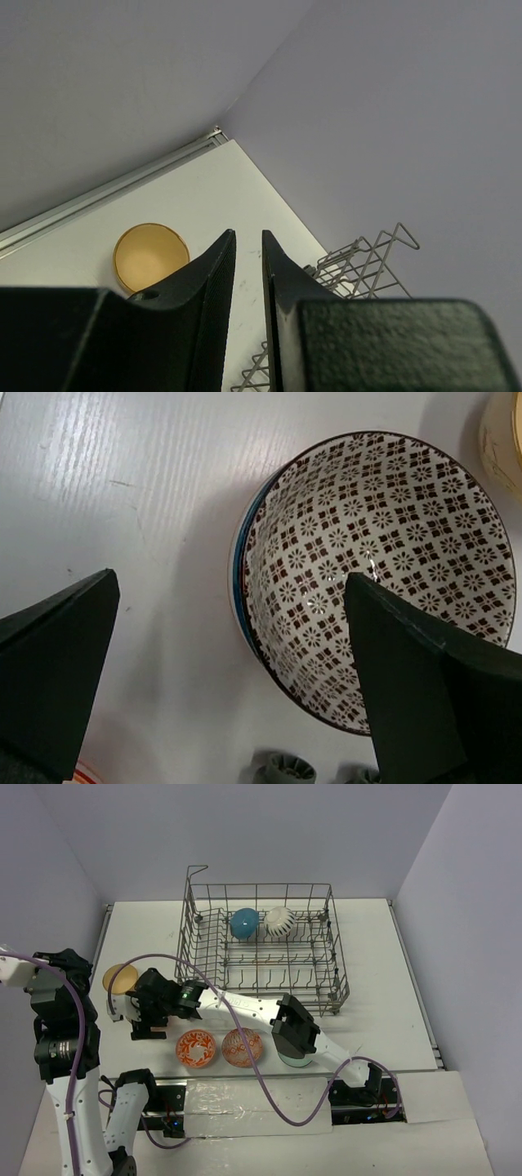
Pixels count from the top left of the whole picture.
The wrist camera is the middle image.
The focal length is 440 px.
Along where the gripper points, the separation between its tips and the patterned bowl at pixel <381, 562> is 4.6 centimeters.
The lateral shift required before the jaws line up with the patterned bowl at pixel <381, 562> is 7.4 centimeters to the right.
